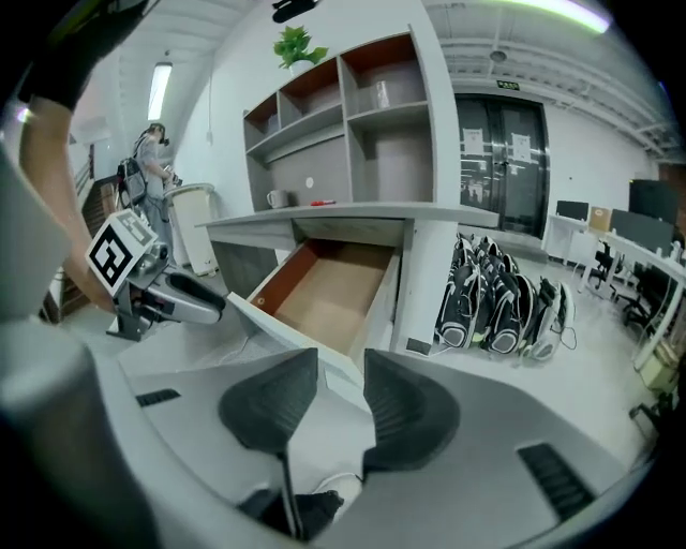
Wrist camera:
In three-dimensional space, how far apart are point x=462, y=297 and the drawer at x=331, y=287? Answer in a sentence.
It's about 27.5 inches.

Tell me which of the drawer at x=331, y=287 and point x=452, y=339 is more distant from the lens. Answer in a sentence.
Point x=452, y=339 is further away.

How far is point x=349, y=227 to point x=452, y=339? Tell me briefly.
31.9 inches or so.

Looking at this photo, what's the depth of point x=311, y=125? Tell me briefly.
About 19.9 inches.

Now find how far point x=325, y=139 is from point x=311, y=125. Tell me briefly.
Just about 3.2 inches.

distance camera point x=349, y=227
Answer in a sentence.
It's 9.6 inches away.

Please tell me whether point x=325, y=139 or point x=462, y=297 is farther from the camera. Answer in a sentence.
My answer is point x=462, y=297.

